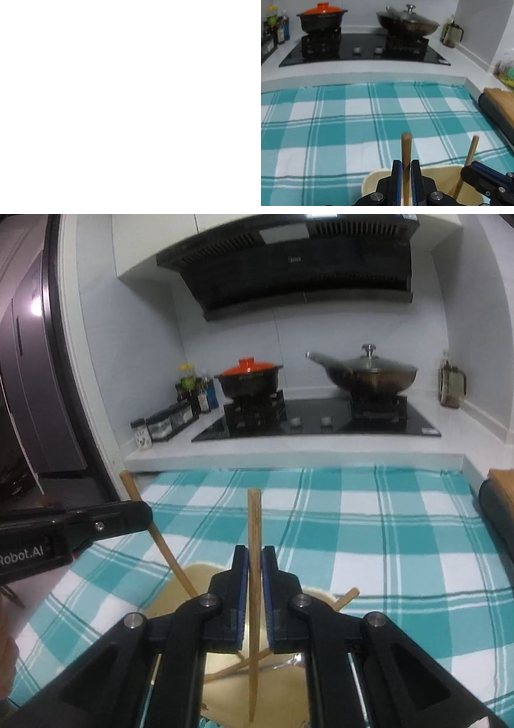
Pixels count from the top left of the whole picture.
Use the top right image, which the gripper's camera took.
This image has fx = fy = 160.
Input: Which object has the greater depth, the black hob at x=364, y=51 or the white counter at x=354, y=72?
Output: The black hob
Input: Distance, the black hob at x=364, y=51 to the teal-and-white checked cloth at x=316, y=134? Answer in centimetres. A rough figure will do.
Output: 42 cm
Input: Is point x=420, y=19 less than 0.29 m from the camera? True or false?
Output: False
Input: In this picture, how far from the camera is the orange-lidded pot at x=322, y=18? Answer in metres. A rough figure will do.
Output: 0.58 m
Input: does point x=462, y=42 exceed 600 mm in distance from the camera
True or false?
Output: True
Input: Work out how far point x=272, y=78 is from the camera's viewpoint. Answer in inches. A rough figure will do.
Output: 18 in
